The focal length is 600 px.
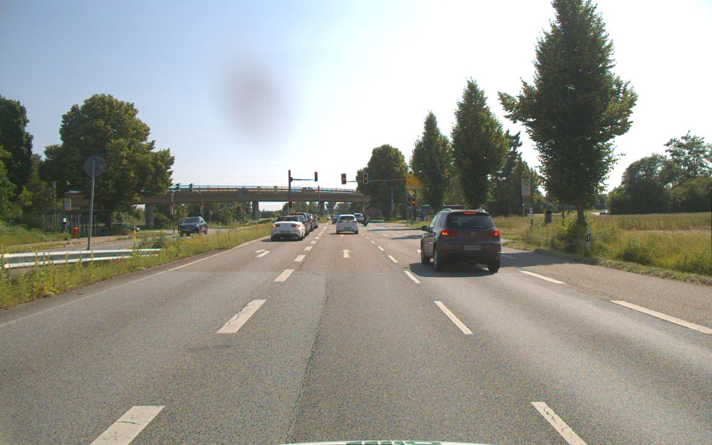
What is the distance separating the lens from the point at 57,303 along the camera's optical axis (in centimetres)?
1047

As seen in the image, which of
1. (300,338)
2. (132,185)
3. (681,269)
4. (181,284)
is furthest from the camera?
(132,185)

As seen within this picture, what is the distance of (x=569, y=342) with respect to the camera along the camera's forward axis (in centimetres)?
737

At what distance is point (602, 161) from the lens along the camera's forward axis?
83.9 feet

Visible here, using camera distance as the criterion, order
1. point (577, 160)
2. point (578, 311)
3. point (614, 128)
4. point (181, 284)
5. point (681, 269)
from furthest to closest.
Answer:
point (577, 160)
point (614, 128)
point (681, 269)
point (181, 284)
point (578, 311)

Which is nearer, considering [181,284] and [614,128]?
[181,284]

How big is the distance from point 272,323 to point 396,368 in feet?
9.93

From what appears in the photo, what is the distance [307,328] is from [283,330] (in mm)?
401

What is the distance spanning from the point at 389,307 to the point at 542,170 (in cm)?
1958

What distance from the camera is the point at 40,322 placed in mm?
8623

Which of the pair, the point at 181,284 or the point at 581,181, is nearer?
the point at 181,284

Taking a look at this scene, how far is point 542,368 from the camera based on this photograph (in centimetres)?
610

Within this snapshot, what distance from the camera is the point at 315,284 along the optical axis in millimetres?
13402

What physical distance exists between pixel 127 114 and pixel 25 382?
63.5 metres

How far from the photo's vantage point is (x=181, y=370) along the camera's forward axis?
5.87 m

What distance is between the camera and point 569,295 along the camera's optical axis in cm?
1181

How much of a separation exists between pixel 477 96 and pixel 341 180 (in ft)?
114

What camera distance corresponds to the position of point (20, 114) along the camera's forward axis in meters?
55.9

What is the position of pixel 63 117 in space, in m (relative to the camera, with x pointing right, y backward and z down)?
(-31.74, -63.63, -10.30)

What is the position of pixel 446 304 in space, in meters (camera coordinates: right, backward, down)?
(1.47, -10.44, 1.42)

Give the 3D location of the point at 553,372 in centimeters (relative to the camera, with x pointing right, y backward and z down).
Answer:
(191, -596, 145)

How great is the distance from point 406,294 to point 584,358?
5370 mm

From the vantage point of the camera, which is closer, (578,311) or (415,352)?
(415,352)
